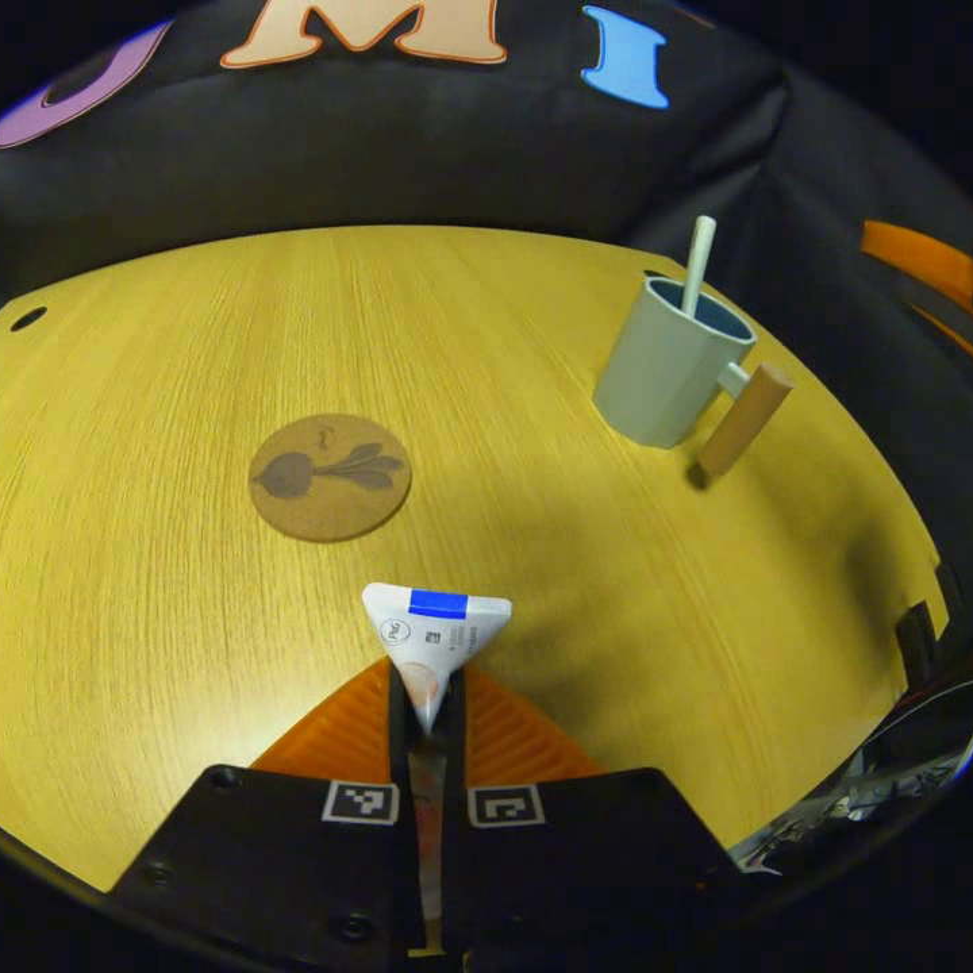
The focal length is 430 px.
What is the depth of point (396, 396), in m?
0.266
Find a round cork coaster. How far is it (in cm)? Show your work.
Position in the image: (331, 470)
Edges: (249, 478), (410, 478)
Span in pixels = 410 - 249 = 161 px
True span ≈ 8.7 cm
Depth = focal length * true span / span in pixels = 430 * 8.7 / 161 = 23.2 cm
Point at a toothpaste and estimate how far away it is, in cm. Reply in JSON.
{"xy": [439, 626], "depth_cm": 13.1}
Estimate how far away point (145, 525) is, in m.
0.191
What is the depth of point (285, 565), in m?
0.190
